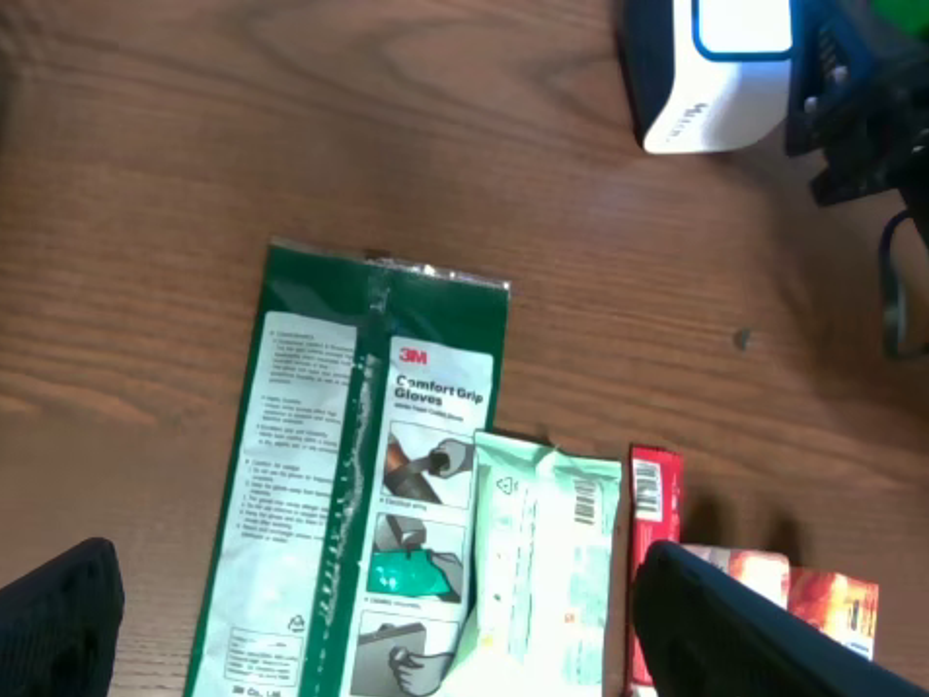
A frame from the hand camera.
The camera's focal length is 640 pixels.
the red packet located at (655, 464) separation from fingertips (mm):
308
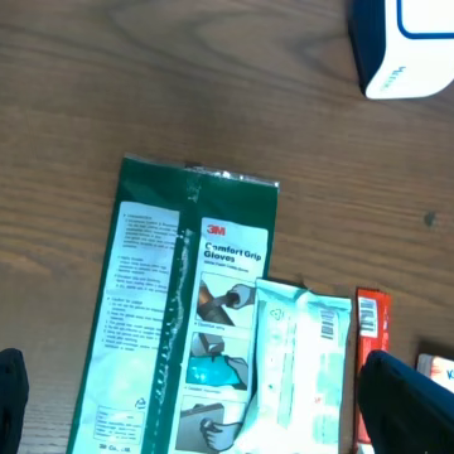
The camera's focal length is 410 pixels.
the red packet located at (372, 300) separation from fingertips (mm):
306
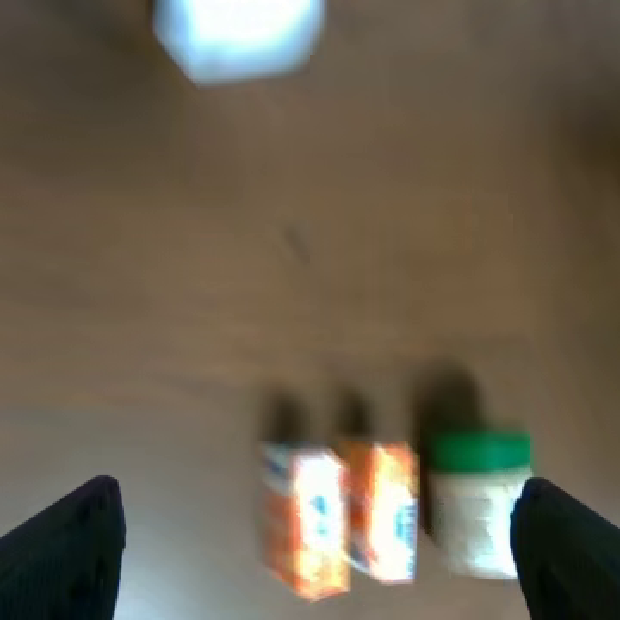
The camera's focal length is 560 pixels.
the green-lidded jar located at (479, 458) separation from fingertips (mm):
280
